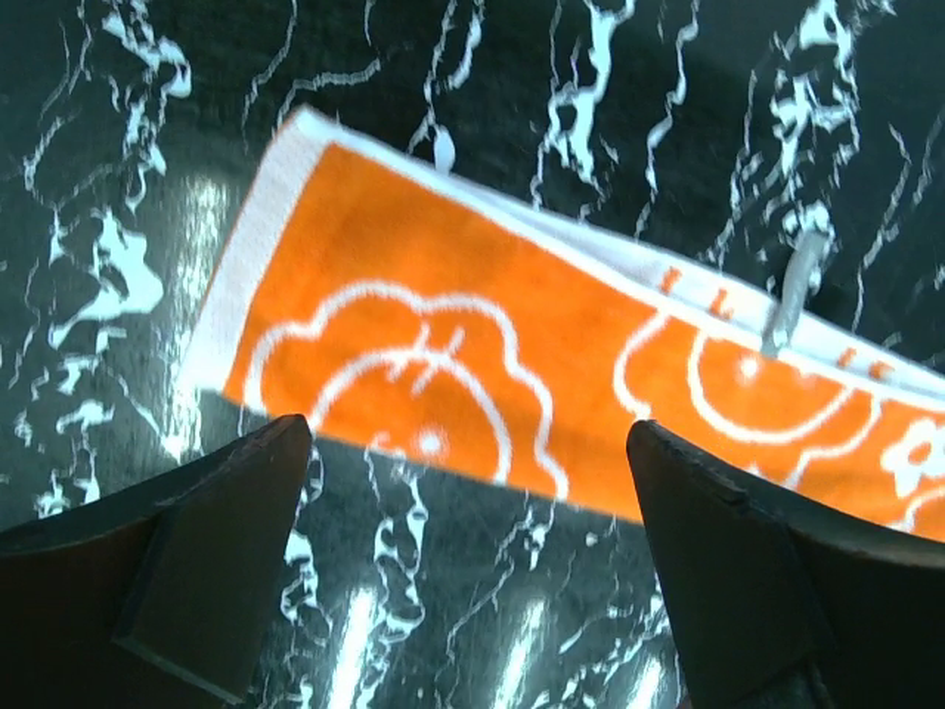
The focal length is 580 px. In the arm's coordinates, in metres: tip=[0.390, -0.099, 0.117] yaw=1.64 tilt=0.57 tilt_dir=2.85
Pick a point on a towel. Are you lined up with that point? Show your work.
Towel: pixel (451, 325)
Going straight down, the gripper lands at: (417, 326)
Gap right in the picture ≈ 0.015 m
Gap up in the picture ≈ -0.001 m
Picture right, in the arm's axes = (cos(yaw), sin(yaw)) = (cos(1.64), sin(1.64)) = (-0.069, 0.998)
Picture up, in the arm's axes = (-sin(yaw), cos(yaw)) = (-0.998, -0.069)
Move = gap right · picture right + gap up · picture up = 0.015 · (-0.069, 0.998) + (-0.001) · (-0.998, -0.069) = (0.000, 0.015) m
Target = tip + move = (0.390, -0.099) + (0.000, 0.015) = (0.390, -0.084) m
Distance to move = √(0.000² + 0.015²) = 0.015 m
Lined up (within 0.02 m)? 0.015 < 0.02, so yes
